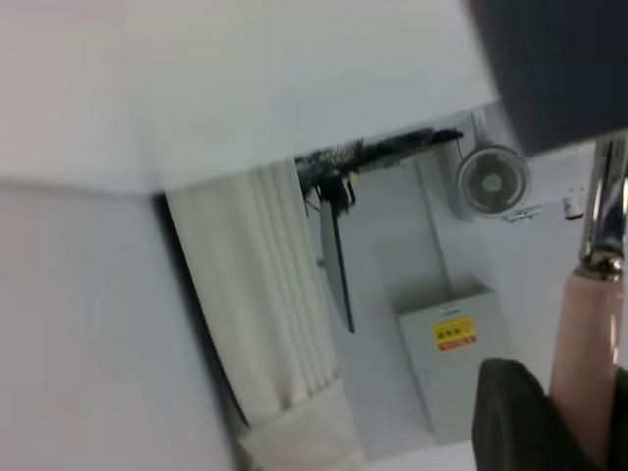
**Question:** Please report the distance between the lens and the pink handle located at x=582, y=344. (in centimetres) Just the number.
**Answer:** 11.4

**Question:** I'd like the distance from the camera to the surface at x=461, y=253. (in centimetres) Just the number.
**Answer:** 317.3

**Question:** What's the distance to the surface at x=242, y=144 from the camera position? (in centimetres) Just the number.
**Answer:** 54.6

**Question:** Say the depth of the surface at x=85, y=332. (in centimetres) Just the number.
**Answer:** 50.1

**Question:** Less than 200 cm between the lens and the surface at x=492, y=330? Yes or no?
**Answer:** no

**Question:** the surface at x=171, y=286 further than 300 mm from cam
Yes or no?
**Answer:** yes

